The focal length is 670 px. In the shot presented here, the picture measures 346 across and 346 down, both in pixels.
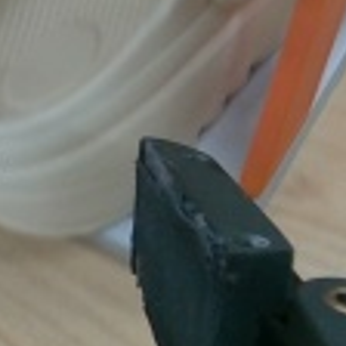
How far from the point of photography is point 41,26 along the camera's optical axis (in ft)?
0.737

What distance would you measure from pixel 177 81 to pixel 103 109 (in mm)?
26

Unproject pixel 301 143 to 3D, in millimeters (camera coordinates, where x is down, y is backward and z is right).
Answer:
(-10, -241, 40)

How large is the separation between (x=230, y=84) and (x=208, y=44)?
0.026 meters

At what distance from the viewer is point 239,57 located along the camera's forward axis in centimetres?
22.3

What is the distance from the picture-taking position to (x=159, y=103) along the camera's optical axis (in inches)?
7.65

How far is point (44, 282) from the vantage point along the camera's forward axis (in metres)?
0.219

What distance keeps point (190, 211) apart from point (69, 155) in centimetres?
10.4

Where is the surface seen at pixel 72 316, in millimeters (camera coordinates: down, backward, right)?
(45, -212, -32)

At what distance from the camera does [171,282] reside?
90 millimetres

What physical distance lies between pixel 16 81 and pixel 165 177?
0.134 metres

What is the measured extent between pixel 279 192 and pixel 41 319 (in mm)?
87

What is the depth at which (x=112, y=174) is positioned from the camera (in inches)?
7.72

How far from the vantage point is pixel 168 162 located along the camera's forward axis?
0.098 m

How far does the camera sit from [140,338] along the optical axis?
0.207m

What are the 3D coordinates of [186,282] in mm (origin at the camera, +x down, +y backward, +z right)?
(13, -84, 1)

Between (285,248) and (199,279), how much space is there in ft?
0.033

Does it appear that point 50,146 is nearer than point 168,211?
No

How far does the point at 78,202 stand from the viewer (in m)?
0.196
